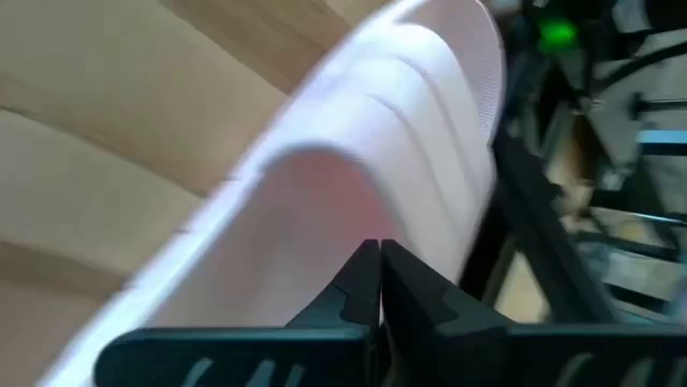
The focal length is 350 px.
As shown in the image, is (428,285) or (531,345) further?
(428,285)

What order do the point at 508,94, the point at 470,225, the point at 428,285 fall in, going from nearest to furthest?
the point at 428,285 → the point at 470,225 → the point at 508,94

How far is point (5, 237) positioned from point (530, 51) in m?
0.246

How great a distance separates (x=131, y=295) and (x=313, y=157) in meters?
0.079

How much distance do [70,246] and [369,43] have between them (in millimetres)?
120

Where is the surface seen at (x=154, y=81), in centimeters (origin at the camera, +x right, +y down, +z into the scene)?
(-6.6, -3.9, 11.7)

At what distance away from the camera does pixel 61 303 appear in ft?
0.366

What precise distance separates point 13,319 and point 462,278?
0.641 ft

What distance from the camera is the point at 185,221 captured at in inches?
5.10

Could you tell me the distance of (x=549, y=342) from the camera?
0.116ft

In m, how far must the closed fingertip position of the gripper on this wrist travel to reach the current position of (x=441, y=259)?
0.028

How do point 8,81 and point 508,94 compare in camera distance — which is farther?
point 508,94

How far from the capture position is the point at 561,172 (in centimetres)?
28.5

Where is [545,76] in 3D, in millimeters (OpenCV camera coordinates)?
(119, -72, 211)

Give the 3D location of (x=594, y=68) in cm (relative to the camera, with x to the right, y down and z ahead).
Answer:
(16.4, -8.6, 23.3)

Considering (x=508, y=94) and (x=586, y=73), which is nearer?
(x=508, y=94)

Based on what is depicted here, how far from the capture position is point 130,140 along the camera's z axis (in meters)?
0.116

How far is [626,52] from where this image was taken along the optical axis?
24.2 centimetres

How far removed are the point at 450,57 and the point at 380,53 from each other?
0.089 ft

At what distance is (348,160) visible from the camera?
9.7 centimetres

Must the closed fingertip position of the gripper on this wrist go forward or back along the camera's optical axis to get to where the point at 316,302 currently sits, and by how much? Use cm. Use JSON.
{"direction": "back", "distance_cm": 4.2}

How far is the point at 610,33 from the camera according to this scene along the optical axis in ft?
0.727

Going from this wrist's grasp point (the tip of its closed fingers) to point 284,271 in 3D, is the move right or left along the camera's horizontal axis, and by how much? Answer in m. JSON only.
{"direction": "left", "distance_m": 0.037}

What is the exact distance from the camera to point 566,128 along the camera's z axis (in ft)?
0.793

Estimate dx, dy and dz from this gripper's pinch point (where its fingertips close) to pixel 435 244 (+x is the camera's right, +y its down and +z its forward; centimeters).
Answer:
(1.9, -0.2, 1.2)

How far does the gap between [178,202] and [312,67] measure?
78 mm

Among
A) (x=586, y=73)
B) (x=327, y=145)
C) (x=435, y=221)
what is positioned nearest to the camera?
(x=327, y=145)
